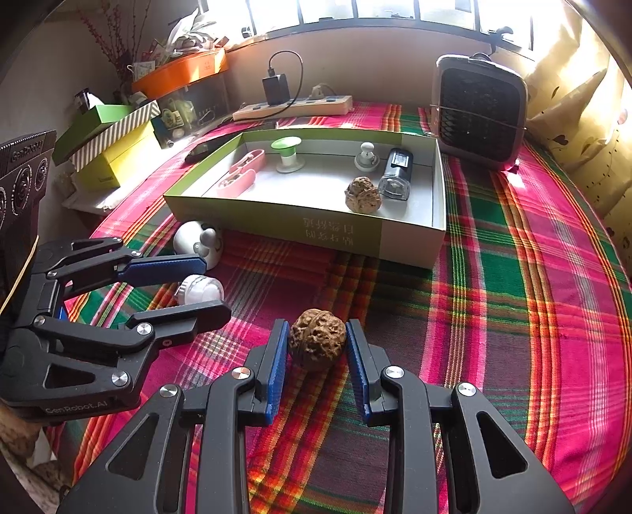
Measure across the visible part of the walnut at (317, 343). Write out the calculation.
Actual size ≈ 3.0 cm
Edges: (317, 308), (317, 371)
Size in pixels = 371 − 308 = 63 px
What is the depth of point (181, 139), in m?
0.49
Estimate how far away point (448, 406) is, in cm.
6.2
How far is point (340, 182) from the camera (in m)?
0.22
